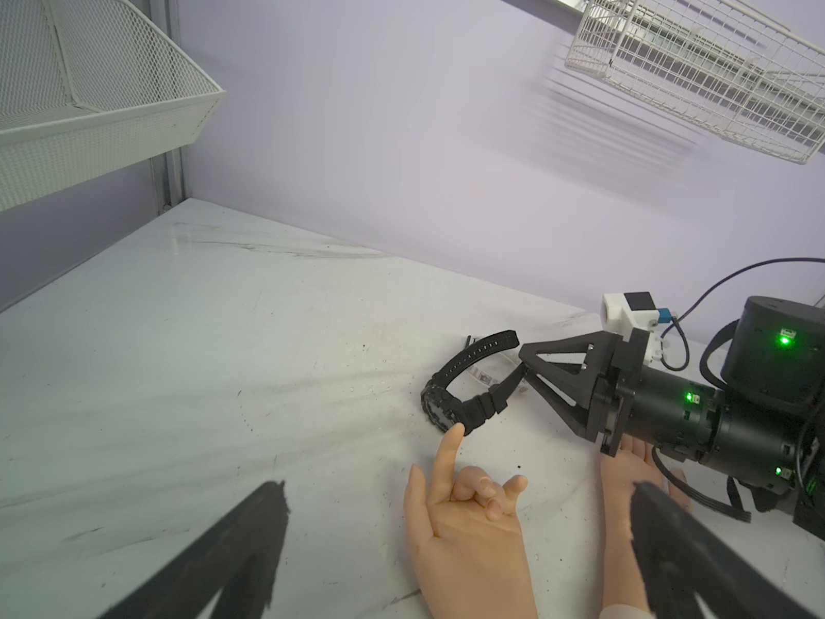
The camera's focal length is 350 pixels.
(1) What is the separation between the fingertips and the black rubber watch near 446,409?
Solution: Around 0.245 m to the black rubber watch near 446,409.
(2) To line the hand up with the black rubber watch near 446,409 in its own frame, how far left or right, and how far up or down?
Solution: In the end effector's frame, pointing the fingers straight at the black rubber watch near 446,409 calls for a shift of 0.014 m to the left and 0.147 m down.
